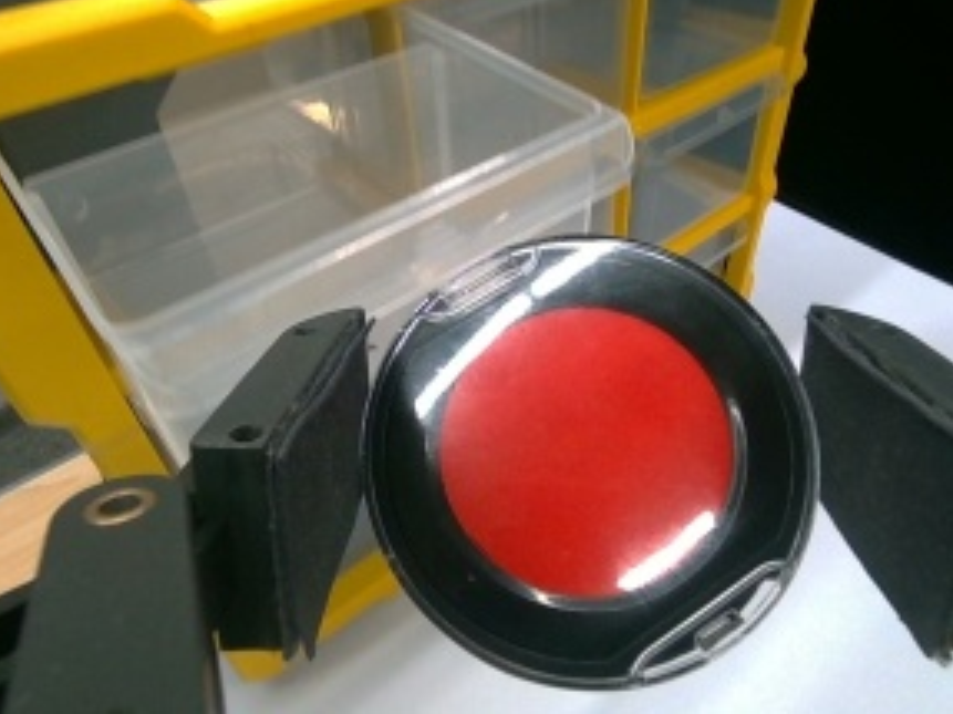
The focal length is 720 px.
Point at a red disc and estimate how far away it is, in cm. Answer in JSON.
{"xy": [589, 456], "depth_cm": 8.0}
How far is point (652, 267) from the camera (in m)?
0.09
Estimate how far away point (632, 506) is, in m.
0.08
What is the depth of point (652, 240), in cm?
41.0
